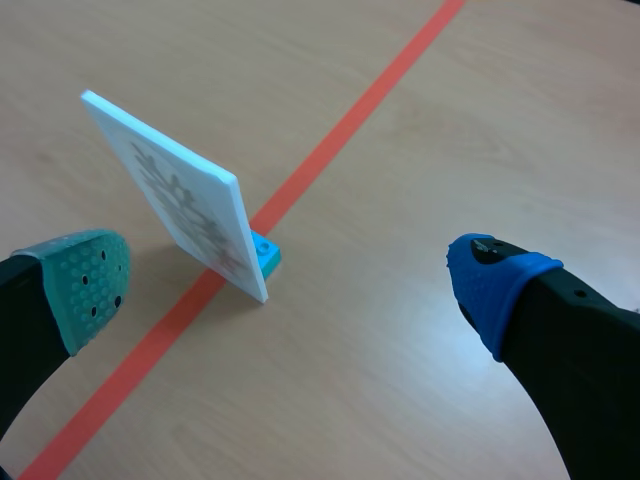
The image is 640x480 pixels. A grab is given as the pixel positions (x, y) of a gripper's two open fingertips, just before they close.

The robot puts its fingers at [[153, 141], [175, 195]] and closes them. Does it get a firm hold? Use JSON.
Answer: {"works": false, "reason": "finger_hits_object"}

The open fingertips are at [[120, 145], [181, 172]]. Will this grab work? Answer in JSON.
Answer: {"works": false, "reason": "too_narrow"}

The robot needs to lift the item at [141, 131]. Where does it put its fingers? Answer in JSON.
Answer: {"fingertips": [[137, 219], [202, 131]]}

